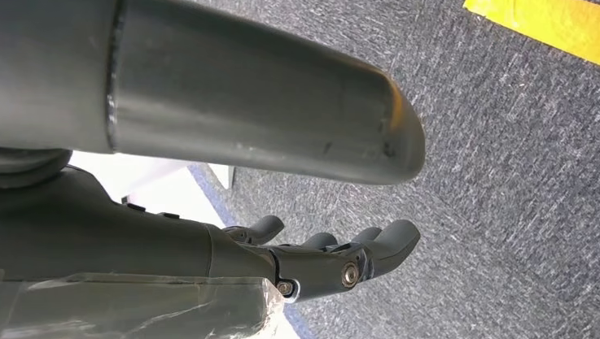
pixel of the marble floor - Can't see any marble floor
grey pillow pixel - Not in the image
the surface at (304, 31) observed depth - 32.9 inches
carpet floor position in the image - (540, 187)
